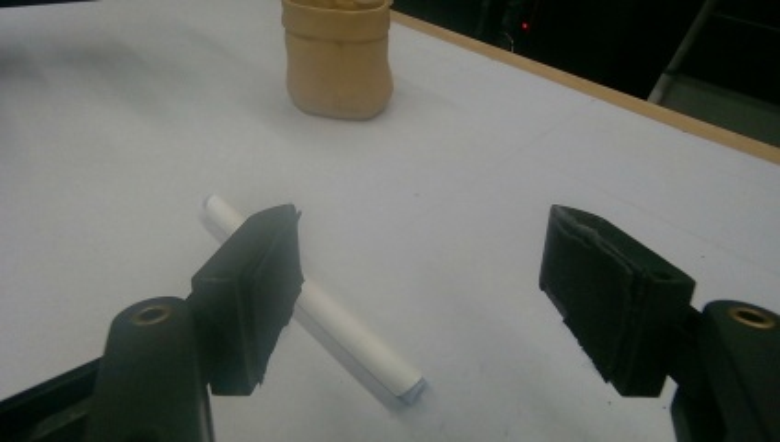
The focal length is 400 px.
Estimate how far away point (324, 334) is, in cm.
16.7
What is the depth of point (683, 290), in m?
0.065
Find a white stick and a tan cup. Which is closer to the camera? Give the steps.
White stick: pixel (394, 372), depth ~ 14.5 cm
Tan cup: pixel (339, 78), depth ~ 28.6 cm
Compare the depths: 14.5 < 28.6
Answer: white stick
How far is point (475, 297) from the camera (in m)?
0.190
